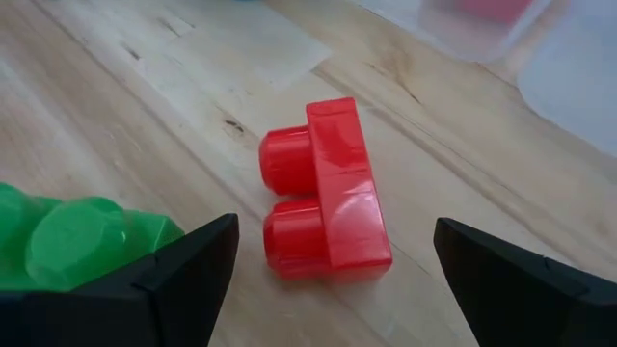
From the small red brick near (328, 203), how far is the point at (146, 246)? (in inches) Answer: It's about 2.3 in.
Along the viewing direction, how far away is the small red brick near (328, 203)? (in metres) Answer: Close to 0.099 m.
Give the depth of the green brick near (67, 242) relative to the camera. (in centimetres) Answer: Roughly 8.3 cm.
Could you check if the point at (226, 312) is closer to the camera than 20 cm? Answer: yes
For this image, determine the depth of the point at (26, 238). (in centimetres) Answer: Maybe 8.7 cm.
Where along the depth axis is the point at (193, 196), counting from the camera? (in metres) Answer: It's 0.133 m away.
